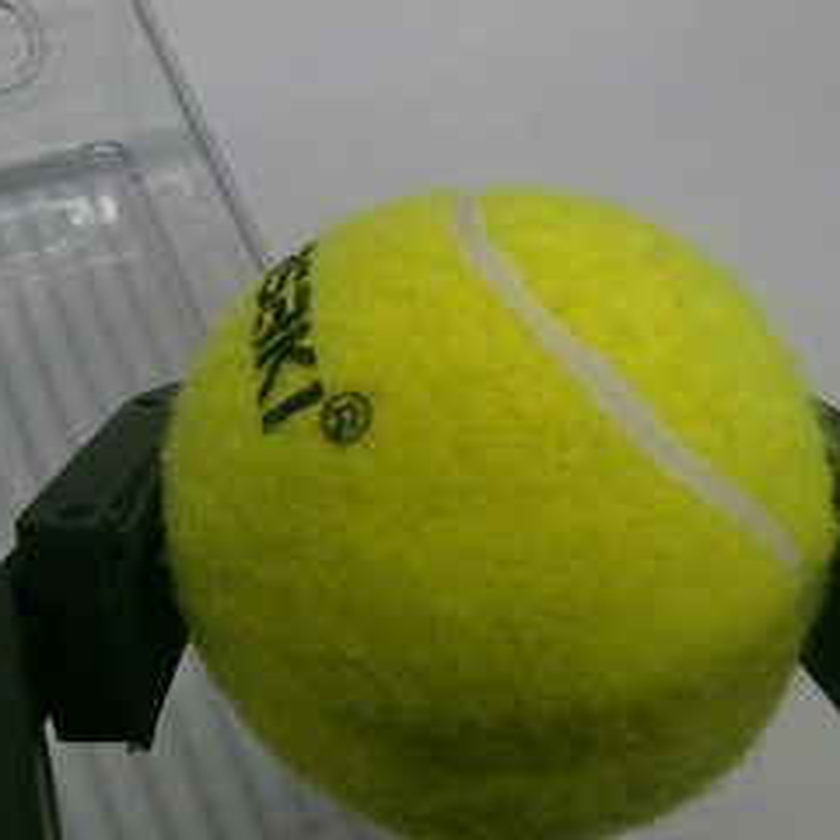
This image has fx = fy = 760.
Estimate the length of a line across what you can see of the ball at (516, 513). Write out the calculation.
Physical span ≈ 5.0 cm
Endpoints: (166, 527), (830, 502)
Span in the image = √((830 − 166)² + (527 − 502)²) = 664 px
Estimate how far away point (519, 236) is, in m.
0.054
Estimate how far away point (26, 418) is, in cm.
21.1
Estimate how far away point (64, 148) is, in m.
0.244
